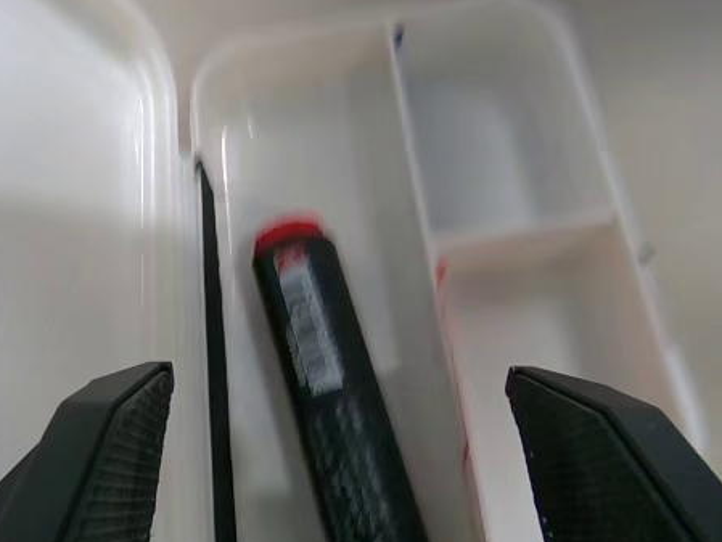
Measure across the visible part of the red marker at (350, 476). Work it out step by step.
Actual size ≈ 1.7 cm
Edges: (312, 488), (402, 461)
Size in pixels = sqrt((402 - 312)^2 + (488 - 461)^2) = 94 px
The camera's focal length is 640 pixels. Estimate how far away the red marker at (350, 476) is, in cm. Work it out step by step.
Distance from the camera = focal length * actual size / size in pixels = 640 * 1.7 / 94 = 11.6 cm
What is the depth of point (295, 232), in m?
0.131
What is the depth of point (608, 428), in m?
0.073
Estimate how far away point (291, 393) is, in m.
0.124
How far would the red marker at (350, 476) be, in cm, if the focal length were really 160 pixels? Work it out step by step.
Distance from the camera = focal length * actual size / size in pixels = 160 * 1.7 / 94 = 2.9 cm
